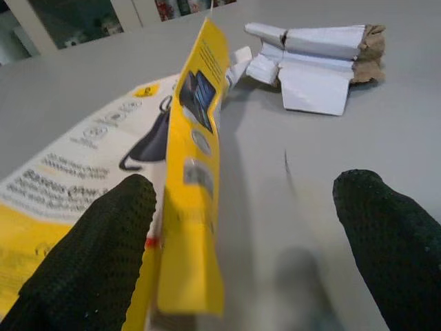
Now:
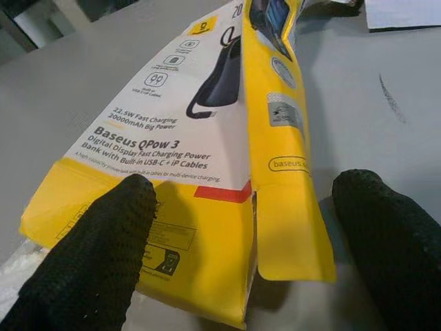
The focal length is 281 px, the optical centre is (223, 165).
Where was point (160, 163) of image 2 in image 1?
hidden
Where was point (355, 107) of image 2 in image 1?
[265, 176]
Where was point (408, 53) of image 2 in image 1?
[311, 134]
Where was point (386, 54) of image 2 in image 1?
[296, 131]
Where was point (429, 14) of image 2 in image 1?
[328, 105]
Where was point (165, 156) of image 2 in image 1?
hidden
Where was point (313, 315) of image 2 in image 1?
out of view
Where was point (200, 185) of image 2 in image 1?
hidden
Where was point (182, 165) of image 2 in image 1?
hidden
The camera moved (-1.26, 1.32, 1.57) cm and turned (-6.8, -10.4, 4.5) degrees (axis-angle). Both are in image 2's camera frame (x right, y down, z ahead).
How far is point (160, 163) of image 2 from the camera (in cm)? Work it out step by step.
Match in image 1: hidden, so can't triangulate
Estimated depth ≈ 12.4 cm
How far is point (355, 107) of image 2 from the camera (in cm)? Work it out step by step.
Match in image 1: (265, 176)
Lens distortion: small
Without the rotation = (265, 176) rotated by (6.8, 10.4, -4.5) degrees = (319, 137)
Parallax in x = 319 - 355 = -36 px
Pixels from centre = 319 - 223 = 96 px
Depth = (focal length · move right - pixels from centre · move ahead) / parallax = (281 · (-1.26) - 96 · 1.57) / (-36) = (-354.06 - 150.72) / (-36) = -504.78 / (-36) = 14.0 cm
